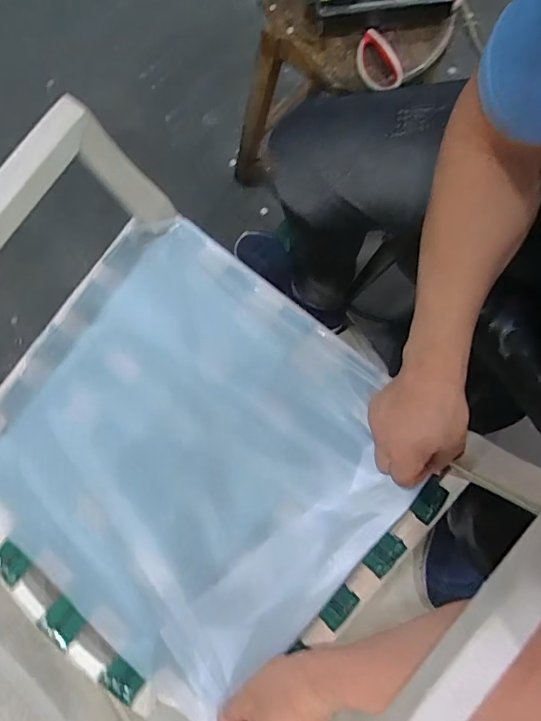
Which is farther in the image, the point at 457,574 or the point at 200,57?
the point at 200,57

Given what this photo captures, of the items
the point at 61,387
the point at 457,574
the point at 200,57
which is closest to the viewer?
the point at 61,387

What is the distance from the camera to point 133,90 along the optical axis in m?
1.05

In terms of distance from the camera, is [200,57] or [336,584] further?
[200,57]

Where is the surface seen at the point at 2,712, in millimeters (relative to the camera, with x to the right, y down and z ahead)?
(-233, 303, 414)

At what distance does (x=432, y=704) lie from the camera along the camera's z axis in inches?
13.60

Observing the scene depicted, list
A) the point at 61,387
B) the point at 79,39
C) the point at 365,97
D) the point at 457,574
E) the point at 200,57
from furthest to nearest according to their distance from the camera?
the point at 79,39, the point at 200,57, the point at 457,574, the point at 61,387, the point at 365,97

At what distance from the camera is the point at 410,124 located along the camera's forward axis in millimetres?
474

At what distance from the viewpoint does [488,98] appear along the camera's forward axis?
0.32 m

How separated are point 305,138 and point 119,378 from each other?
0.36m

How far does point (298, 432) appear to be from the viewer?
553 millimetres

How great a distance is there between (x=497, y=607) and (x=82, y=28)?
1.55 metres

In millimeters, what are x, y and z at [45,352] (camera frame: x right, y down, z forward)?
(-283, -11, 573)

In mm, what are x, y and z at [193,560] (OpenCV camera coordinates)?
(-89, 224, 537)

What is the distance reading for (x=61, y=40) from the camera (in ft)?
3.94

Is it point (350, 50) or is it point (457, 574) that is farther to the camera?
point (457, 574)

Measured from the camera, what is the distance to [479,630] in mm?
351

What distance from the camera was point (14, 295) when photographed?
973 mm

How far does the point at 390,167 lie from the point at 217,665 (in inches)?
22.20

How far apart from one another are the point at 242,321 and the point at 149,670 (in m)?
0.40

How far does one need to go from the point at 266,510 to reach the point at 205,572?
0.10 metres

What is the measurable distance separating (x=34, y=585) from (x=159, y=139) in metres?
0.94

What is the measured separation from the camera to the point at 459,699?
0.35 m
